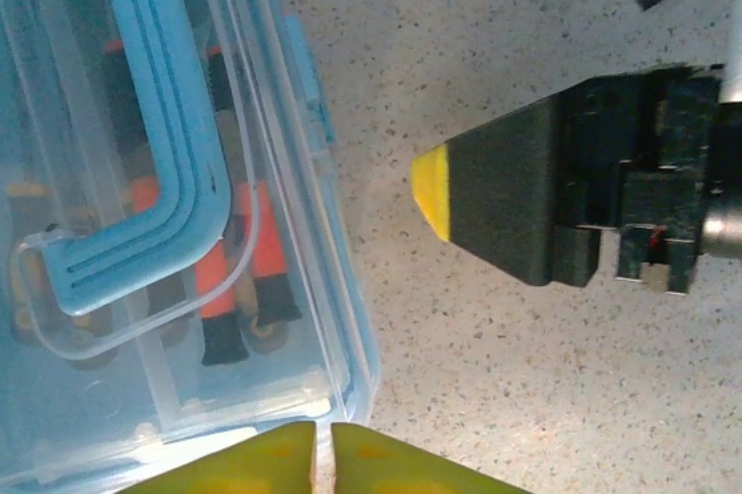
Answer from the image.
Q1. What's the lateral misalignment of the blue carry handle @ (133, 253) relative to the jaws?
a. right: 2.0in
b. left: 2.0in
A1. b.

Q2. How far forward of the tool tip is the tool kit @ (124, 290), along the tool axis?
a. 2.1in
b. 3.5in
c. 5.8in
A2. a.

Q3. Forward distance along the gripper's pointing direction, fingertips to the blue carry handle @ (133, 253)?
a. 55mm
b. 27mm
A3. a.

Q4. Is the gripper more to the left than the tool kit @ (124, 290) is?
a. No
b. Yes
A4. a.

